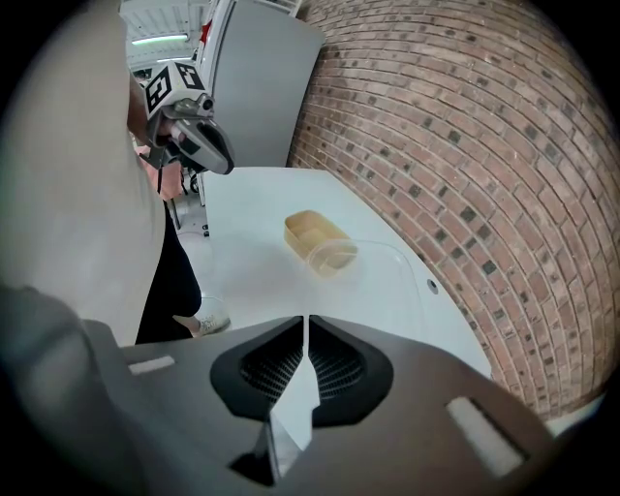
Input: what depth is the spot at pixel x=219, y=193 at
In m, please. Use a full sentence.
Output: Measured from the camera, the spot at pixel x=219, y=193 is 0.384 m away.
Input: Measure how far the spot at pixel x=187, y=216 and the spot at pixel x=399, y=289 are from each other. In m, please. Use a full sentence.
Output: The distance of the spot at pixel x=187, y=216 from the spot at pixel x=399, y=289 is about 1.776 m.
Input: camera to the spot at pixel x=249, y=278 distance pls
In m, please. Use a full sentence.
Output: The spot at pixel x=249, y=278 is at a depth of 0.256 m.
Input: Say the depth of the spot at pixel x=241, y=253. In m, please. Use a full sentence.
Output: The picture puts the spot at pixel x=241, y=253 at a depth of 0.285 m.
